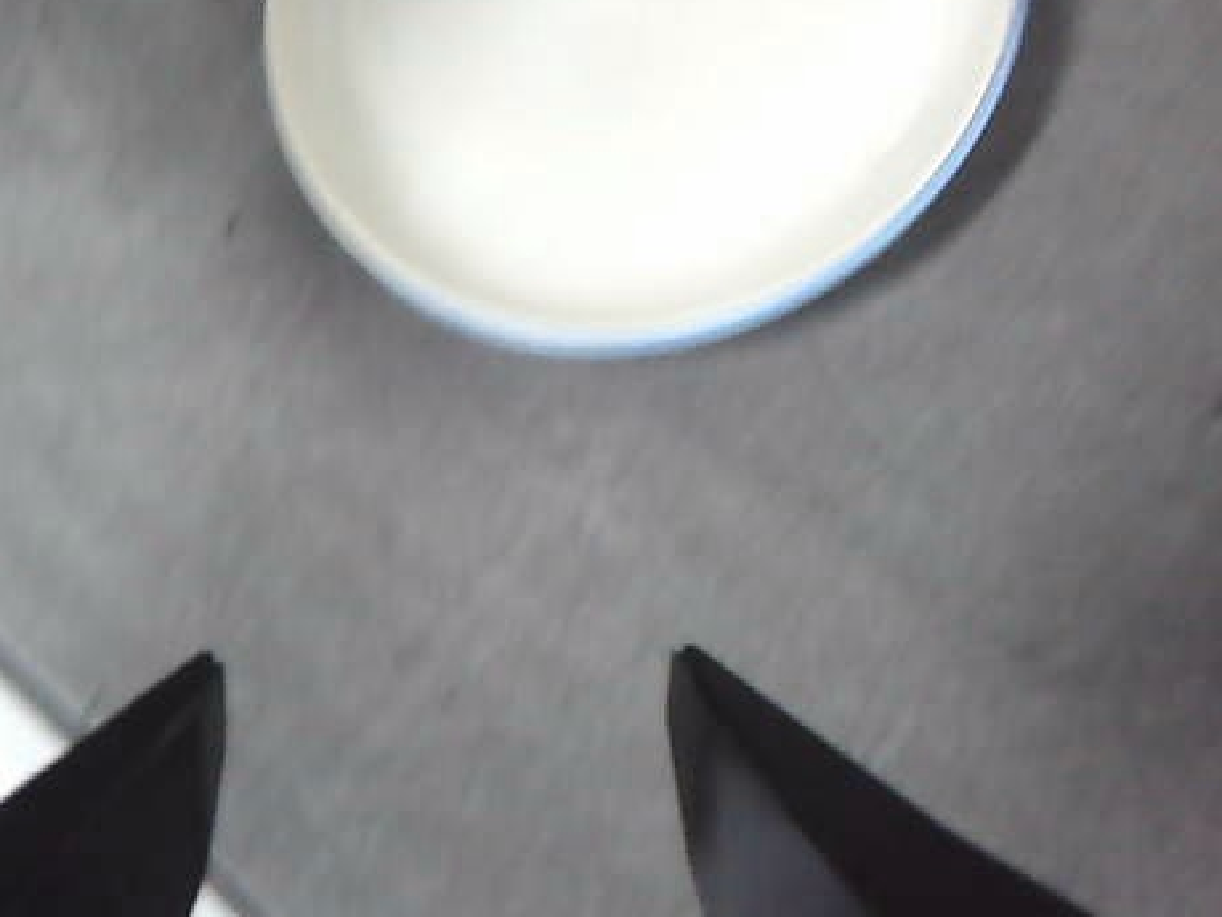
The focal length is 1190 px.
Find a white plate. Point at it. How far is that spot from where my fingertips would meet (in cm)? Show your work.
Where the fingertips would meet: pixel (450, 690), depth ≈ 12.3 cm
White plate: pixel (646, 35), depth ≈ 34.4 cm
Forward = object depth − fingertip depth = 34.4 − 12.3 = 22.1 cm
Right of the fingertips ≈ 5.8 cm
Down from the fingertips ≈ -13.5 cm
Straight-line distance = √(forward² + right² + down²) = √(22.1² + 5.8² + (-13.5)²) = 26.5 cm
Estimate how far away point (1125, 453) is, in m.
0.281
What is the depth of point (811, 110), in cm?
32.1
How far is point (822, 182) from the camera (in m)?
0.315
